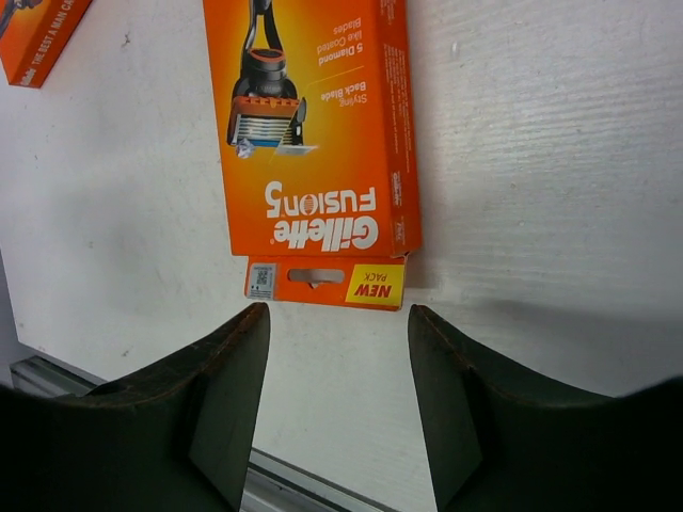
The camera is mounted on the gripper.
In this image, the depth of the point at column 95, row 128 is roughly 35.1 cm.
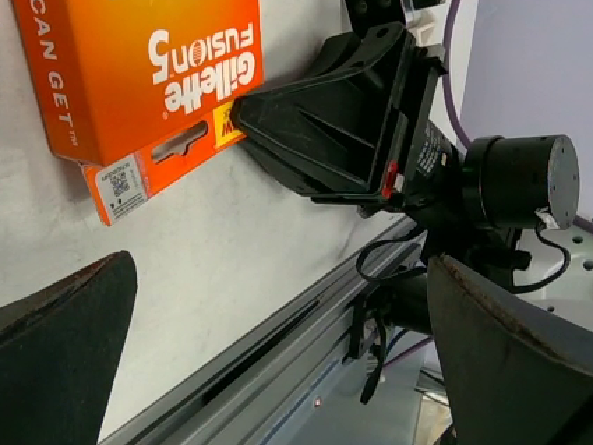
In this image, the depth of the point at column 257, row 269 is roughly 33.5 cm.
